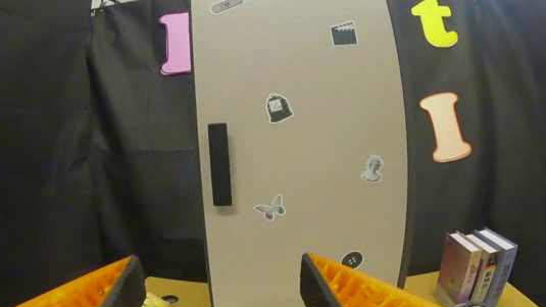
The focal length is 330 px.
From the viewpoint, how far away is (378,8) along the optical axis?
509 mm

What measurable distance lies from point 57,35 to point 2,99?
0.43m

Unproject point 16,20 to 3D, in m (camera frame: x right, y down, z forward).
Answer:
(-0.916, -0.532, 0.853)

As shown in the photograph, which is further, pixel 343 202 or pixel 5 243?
pixel 5 243

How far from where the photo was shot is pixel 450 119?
133.0 centimetres

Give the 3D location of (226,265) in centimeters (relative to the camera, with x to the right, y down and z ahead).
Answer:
(-7.4, 22.2, 54.0)

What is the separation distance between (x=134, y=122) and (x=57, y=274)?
72.5cm

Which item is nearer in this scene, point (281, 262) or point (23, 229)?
point (281, 262)

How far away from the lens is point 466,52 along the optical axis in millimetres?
1326

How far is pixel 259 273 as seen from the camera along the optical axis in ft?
1.77

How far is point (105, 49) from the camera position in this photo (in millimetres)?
1239

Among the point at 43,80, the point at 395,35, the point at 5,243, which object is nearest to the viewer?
the point at 395,35

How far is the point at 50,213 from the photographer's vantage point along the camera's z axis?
0.95 metres

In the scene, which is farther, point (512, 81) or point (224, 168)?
point (512, 81)

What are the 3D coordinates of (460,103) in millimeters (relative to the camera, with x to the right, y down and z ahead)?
(854, -229, 1326)

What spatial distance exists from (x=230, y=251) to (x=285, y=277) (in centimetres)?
10.9

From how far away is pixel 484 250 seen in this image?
58.5 centimetres

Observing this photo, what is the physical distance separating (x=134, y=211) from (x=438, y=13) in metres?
1.69

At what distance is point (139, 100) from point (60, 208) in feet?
1.87

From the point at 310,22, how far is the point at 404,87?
199 mm

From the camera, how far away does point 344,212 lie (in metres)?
0.54

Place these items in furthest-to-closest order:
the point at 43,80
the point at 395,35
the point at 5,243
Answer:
1. the point at 43,80
2. the point at 5,243
3. the point at 395,35

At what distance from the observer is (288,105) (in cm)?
53.0
